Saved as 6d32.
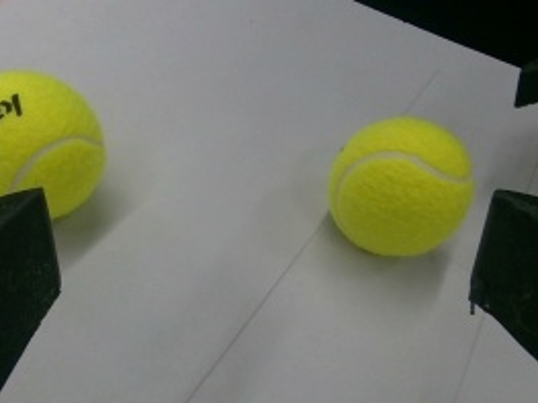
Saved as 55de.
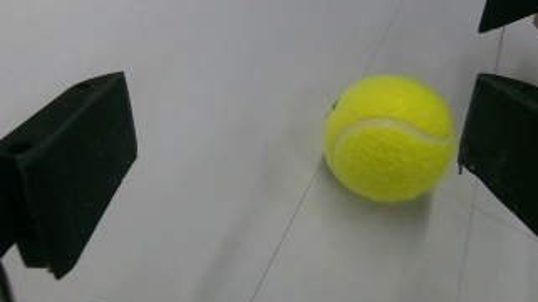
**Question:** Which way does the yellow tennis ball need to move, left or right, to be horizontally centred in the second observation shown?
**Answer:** Left.

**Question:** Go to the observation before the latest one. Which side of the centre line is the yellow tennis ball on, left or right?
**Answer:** Right.

